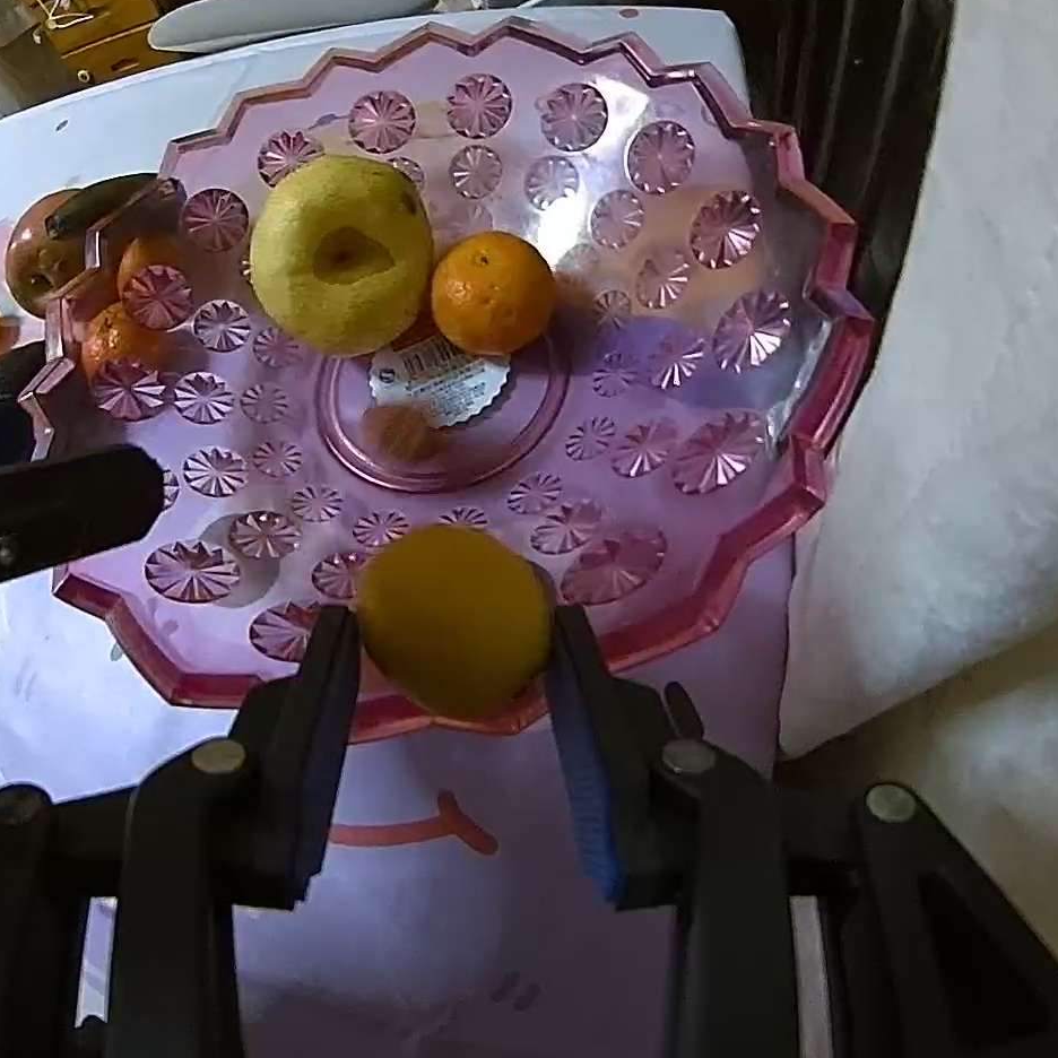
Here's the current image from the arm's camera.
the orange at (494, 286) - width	44 mm.
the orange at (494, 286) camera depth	228 mm.
